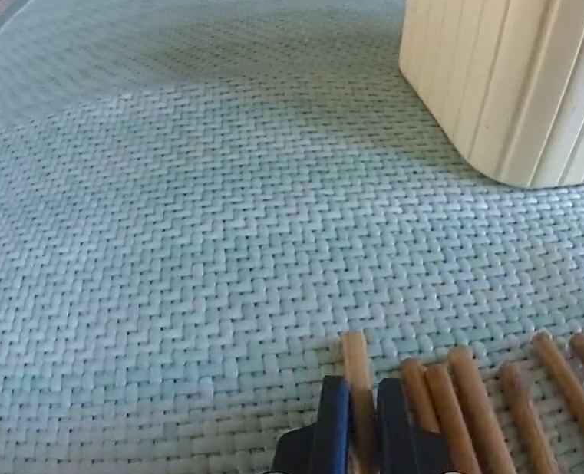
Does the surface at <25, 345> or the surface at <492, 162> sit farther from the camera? surface at <492, 162>
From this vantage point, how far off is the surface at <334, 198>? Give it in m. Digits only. 0.179
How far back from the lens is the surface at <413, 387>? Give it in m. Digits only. 0.125
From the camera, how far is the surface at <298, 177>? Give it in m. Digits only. 0.190
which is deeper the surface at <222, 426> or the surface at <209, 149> surface at <209, 149>
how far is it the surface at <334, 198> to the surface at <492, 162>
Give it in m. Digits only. 0.065
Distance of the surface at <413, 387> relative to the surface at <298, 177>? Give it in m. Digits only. 0.098
